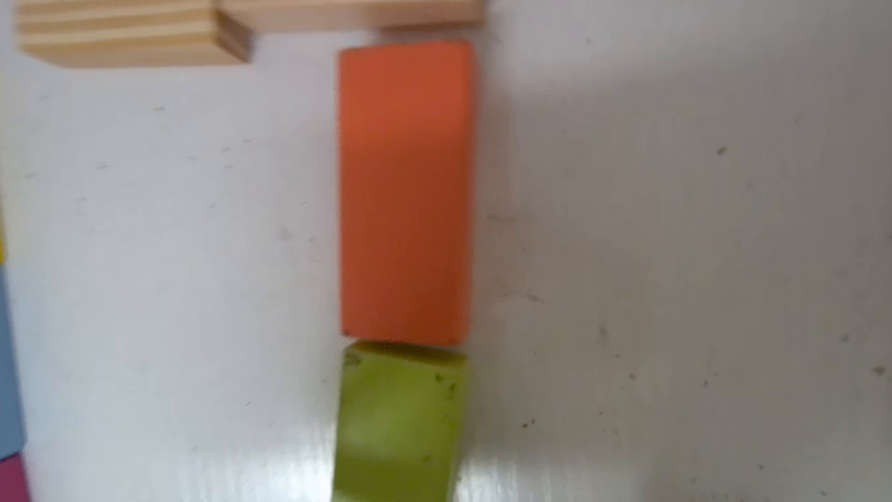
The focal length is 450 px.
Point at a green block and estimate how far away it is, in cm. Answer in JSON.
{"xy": [394, 475], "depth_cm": 11.4}
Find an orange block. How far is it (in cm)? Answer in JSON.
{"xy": [404, 192], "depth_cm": 10.4}
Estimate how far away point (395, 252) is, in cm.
10.6
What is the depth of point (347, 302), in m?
0.111
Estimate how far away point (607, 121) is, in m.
0.105
